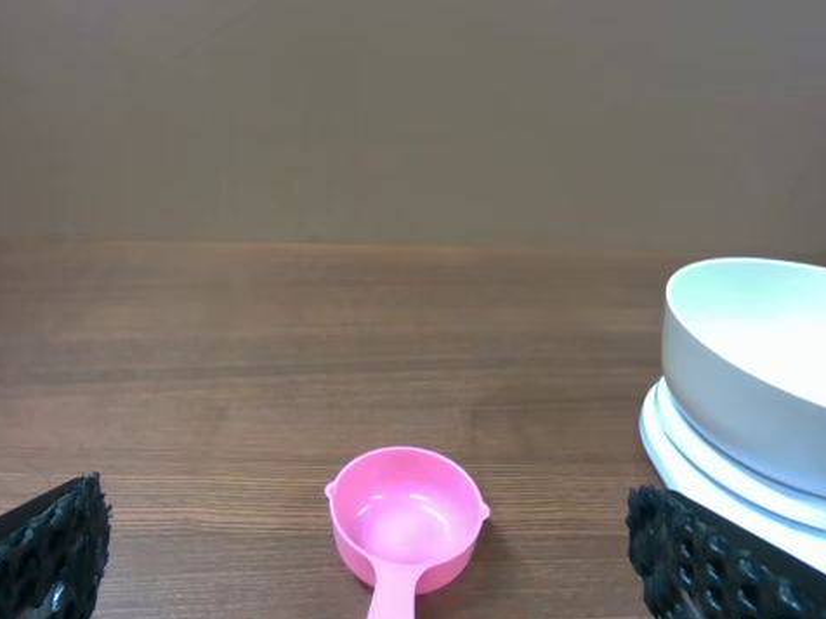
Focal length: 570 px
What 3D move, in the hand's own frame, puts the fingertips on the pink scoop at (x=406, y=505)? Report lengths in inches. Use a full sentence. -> In the gripper frame, the offset from the fingertips to the pink scoop at (x=406, y=505) is 0.5 in right, 6.0 in down and 6.1 in forward.
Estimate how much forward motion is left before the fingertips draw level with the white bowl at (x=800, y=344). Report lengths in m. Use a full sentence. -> For the fingertips to be even with the white bowl at (x=800, y=344), the arm must advance 0.243 m.
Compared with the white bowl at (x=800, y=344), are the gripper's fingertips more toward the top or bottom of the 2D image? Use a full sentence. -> The gripper's fingertips are nearer the bottom of the 2D image than the white bowl at (x=800, y=344).
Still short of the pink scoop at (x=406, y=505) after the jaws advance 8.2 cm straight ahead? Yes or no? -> Yes.
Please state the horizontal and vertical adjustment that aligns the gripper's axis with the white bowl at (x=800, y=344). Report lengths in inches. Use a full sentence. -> The sideways and vertical offset from the gripper's axis to the white bowl at (x=800, y=344) is 10.6 in right and 4.0 in down.
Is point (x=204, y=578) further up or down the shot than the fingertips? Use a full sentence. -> In the shot, point (x=204, y=578) appears further down.
